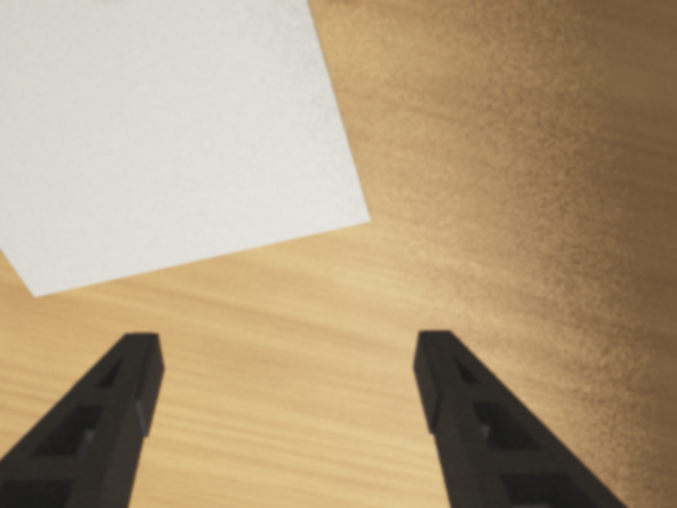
Operator: Would you say point <387, 227> or the tile at <92, 47> is farther from the camera?
Robot: Point <387, 227>.
Operator: How far is the tile at <92, 47> located from point <595, 408>? A rough figure will do.
Robot: Roughly 189 millimetres.
Operator: Is distance camera to point <273, 48> smaller than 60 millimetres? Reply YES or NO.
Robot: NO.
Operator: hey which is further back, point <340, 12> or point <423, 453>
Robot: Point <423, 453>.
Operator: Which is closer to where the photo was taken from, point <511, 78> or point <595, 408>?
Robot: Point <511, 78>.
Operator: How far apart are point <387, 227> and point <273, 48> in real space, point to point? A rough figure will do.
Robot: Roughly 58 millimetres.
Operator: I'd like the distance from the camera to point <44, 339>. A rough figure will do.
Robot: Roughly 189 millimetres.
